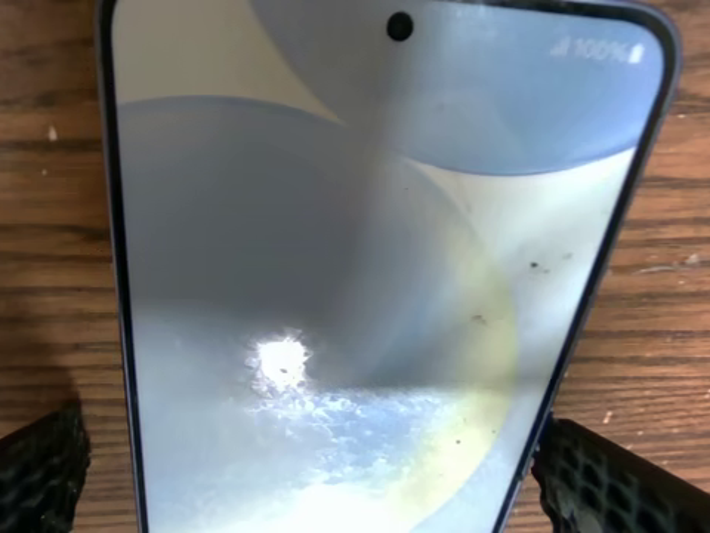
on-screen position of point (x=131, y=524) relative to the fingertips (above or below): Below.
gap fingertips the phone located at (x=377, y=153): 58 mm.
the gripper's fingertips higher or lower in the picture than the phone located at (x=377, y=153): Lower.
